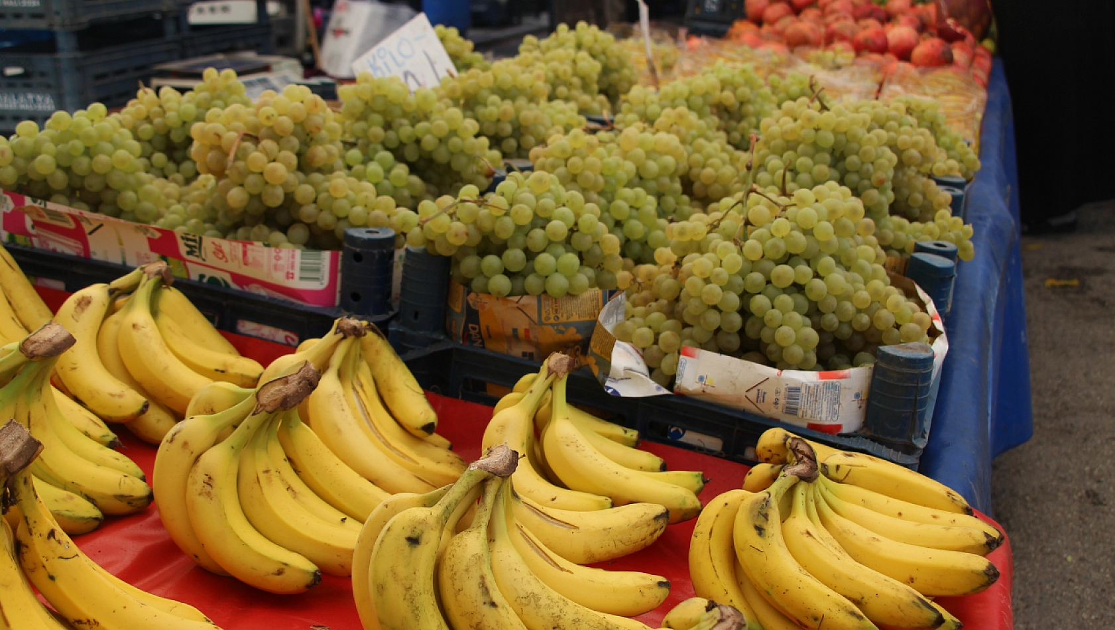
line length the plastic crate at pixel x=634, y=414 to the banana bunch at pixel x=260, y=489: 38.3 centimetres.
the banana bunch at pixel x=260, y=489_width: 17.7 centimetres.
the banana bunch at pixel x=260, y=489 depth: 79.3 centimetres.
